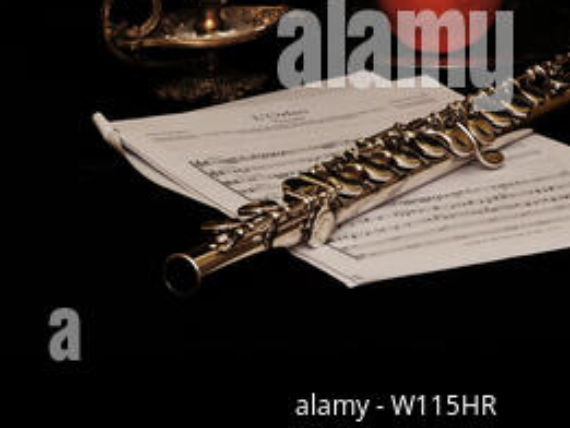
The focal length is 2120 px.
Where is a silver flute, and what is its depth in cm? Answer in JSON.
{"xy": [435, 145], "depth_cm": 125.3}
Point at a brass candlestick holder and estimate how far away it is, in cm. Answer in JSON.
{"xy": [188, 31], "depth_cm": 144.2}
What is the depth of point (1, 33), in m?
1.54
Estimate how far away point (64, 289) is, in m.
1.15
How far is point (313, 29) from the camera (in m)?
1.52
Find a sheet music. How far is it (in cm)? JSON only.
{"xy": [420, 217], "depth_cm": 121.3}
